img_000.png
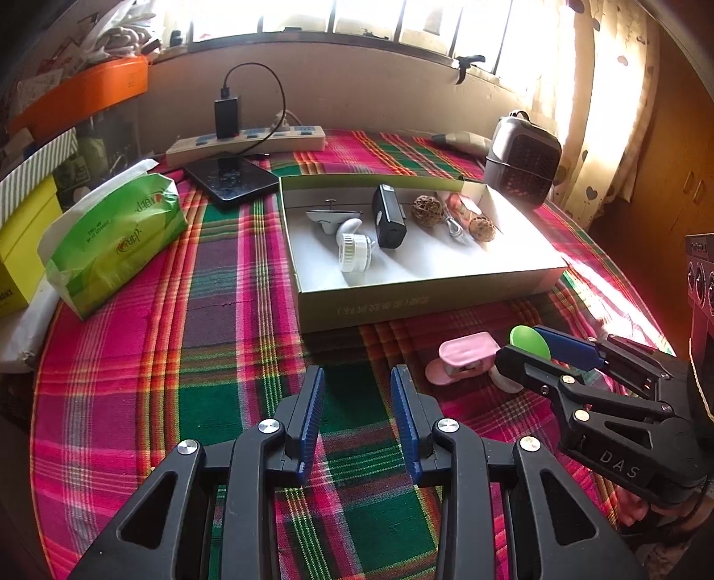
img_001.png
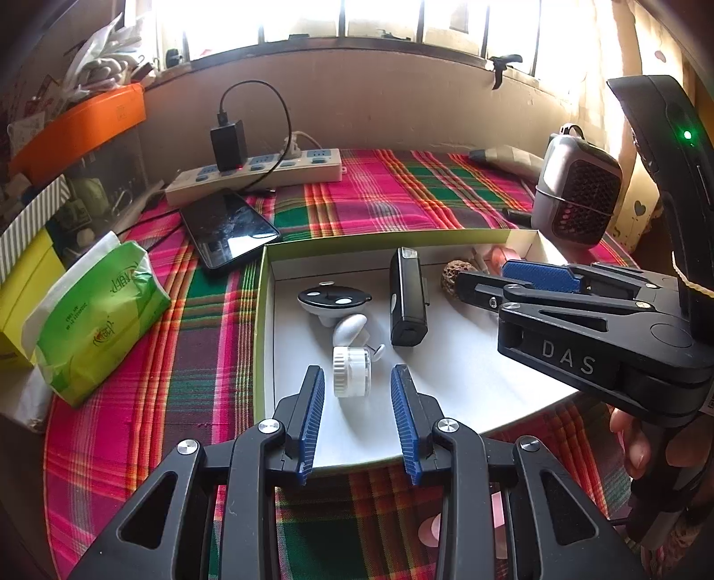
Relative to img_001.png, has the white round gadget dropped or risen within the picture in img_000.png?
risen
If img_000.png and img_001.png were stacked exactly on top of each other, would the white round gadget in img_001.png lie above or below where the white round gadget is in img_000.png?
below
